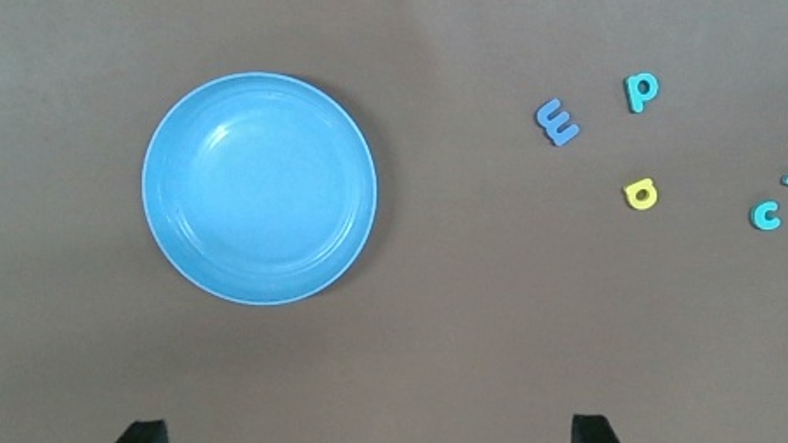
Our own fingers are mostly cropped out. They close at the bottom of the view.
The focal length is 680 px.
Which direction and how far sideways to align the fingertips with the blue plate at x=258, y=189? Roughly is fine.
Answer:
Left: 13 cm
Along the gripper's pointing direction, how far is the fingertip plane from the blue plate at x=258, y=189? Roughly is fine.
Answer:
43 cm
